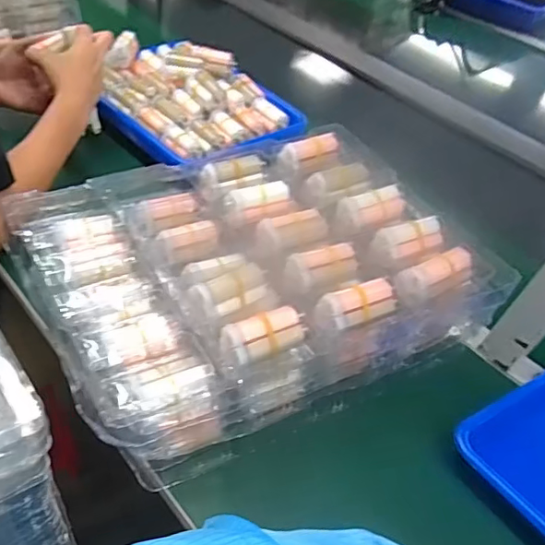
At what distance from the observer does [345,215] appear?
1.917 feet

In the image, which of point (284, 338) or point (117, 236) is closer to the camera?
point (284, 338)

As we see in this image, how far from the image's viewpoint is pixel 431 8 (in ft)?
5.449

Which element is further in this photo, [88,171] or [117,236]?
[88,171]

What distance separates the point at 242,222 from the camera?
0.566 meters

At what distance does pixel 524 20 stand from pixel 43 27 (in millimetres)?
1110

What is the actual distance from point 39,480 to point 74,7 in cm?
88.5

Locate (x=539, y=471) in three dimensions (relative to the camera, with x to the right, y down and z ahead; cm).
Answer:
(29.3, 23.1, 63.5)

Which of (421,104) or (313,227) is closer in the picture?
(313,227)

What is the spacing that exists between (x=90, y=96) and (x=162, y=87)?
151mm

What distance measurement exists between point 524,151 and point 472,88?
0.595 m

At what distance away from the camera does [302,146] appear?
2.119 feet

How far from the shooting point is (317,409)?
558mm

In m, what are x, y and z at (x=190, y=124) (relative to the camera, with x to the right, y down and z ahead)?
(-0.133, -0.209, 0.852)

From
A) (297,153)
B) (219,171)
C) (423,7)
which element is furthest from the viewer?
(423,7)

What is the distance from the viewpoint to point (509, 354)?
0.649 meters

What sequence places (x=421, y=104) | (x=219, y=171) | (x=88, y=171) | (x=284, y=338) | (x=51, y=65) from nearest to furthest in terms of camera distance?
(x=284, y=338) < (x=219, y=171) < (x=51, y=65) < (x=88, y=171) < (x=421, y=104)

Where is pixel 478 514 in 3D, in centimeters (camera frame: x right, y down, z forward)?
(19.1, 23.3, 51.5)

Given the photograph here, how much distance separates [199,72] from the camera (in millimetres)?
903

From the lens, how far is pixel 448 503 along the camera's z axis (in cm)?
52.5

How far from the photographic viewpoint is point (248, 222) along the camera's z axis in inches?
22.46

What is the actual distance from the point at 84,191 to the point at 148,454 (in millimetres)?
287

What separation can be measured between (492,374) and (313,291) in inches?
10.90
